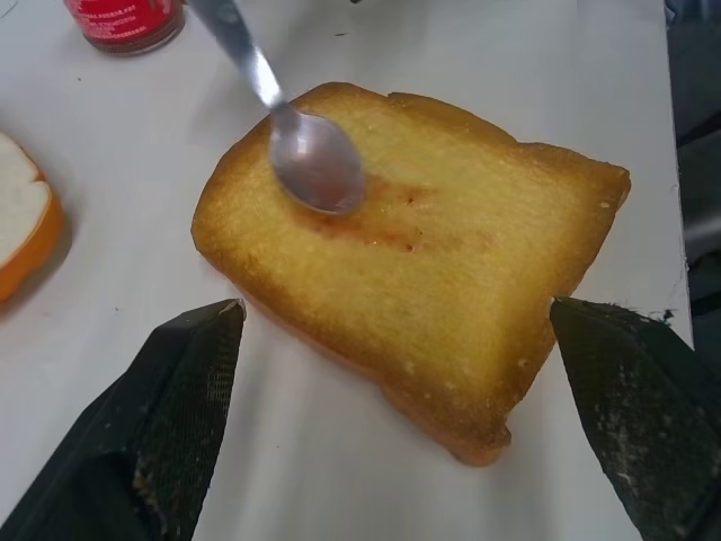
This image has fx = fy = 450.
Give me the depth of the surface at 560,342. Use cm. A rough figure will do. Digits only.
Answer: 10
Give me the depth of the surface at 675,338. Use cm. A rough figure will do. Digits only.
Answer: 7
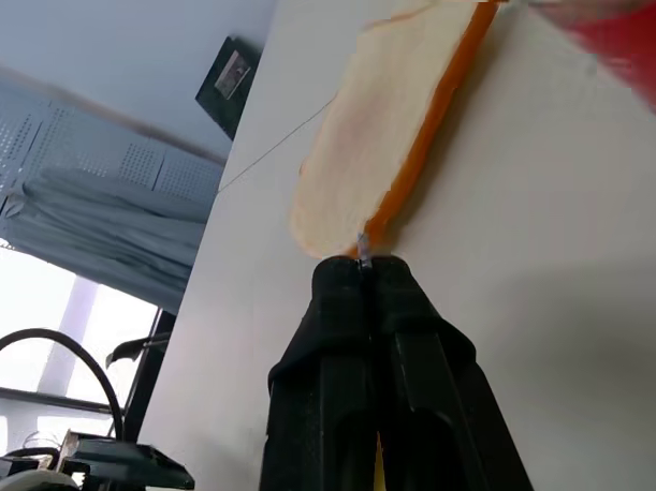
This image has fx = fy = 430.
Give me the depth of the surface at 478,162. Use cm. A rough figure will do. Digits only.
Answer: 17
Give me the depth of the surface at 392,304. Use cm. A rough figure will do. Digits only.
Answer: 7
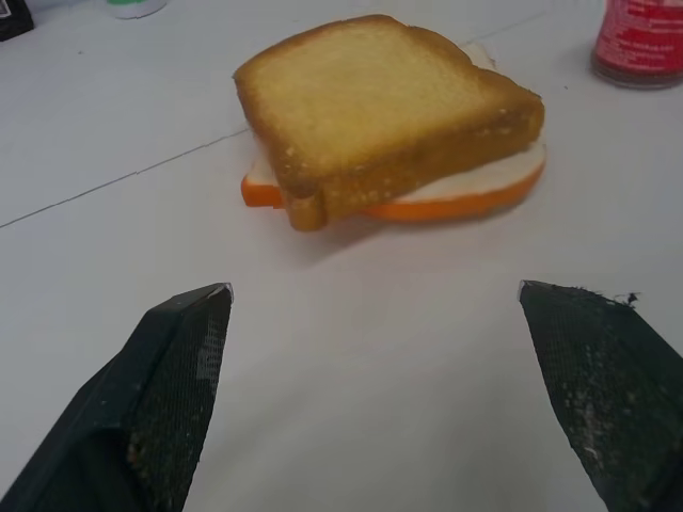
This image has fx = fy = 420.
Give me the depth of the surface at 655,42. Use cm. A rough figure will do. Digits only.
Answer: 22
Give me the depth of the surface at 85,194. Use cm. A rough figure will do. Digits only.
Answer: 24
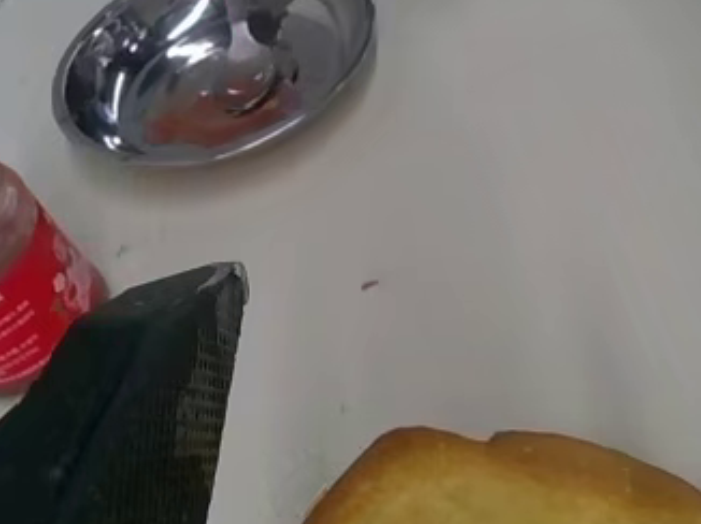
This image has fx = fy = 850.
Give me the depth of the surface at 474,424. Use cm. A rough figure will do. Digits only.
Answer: 25
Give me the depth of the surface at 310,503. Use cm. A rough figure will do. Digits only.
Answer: 25
